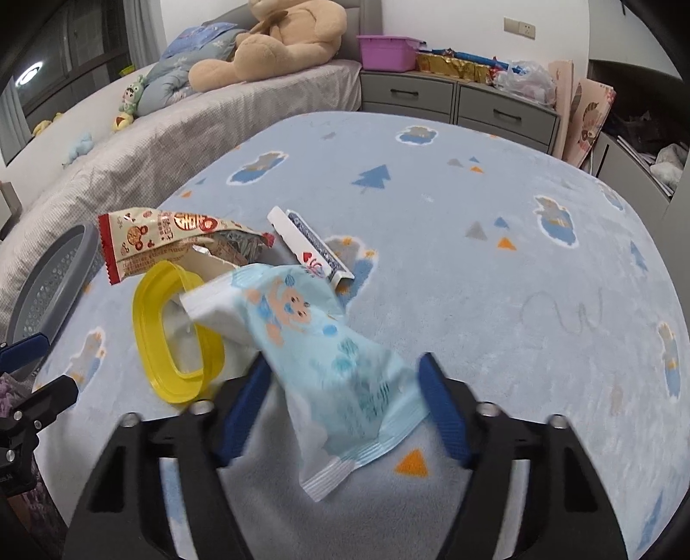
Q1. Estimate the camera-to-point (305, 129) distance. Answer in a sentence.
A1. Seen from the camera, point (305, 129) lies at a depth of 37.2 cm.

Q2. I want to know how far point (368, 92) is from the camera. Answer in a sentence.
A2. Measured from the camera, point (368, 92) is 101.0 cm away.

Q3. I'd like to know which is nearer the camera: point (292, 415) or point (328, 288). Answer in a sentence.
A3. In this photo, of point (292, 415) and point (328, 288), the one closer to the camera is point (292, 415).

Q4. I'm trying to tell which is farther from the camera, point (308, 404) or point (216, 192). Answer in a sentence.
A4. Given point (308, 404) and point (216, 192), the farther one from the lens is point (216, 192).

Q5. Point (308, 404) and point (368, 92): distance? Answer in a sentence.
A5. The distance separating point (308, 404) and point (368, 92) is roughly 135.1 cm.

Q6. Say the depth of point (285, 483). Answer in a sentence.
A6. Point (285, 483) lies at roughly 9.9 cm from the camera.

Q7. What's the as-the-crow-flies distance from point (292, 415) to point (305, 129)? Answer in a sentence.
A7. Point (292, 415) and point (305, 129) sit about 41.9 cm from each other.

